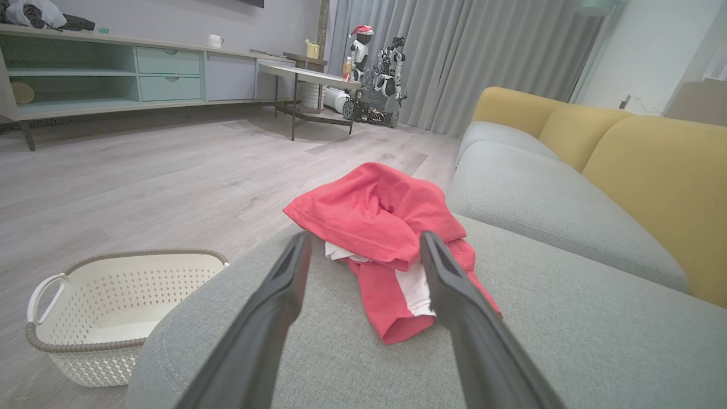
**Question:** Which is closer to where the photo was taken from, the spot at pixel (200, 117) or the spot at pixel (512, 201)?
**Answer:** the spot at pixel (512, 201)

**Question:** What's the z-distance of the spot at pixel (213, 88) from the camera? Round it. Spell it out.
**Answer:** one hundred ninety-one centimetres

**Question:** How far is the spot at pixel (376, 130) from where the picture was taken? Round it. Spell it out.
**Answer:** two hundred ninety-nine centimetres

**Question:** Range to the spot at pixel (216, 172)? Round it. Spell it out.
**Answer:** one hundred thirty-three centimetres

